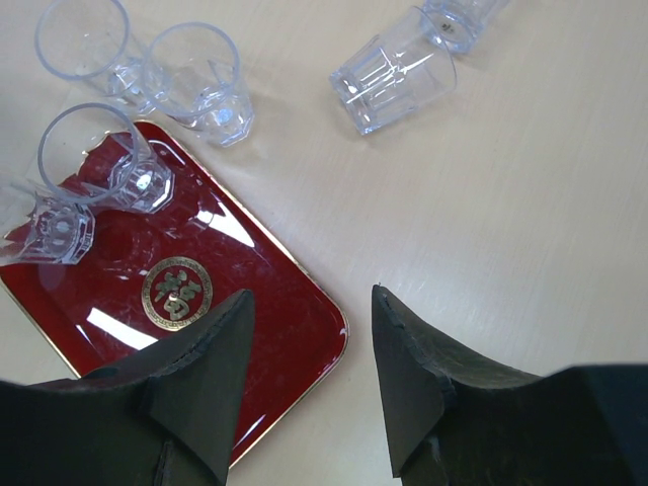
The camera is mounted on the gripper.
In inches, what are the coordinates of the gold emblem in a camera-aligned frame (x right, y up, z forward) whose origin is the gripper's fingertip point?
(-4.1, -0.4, 5.9)
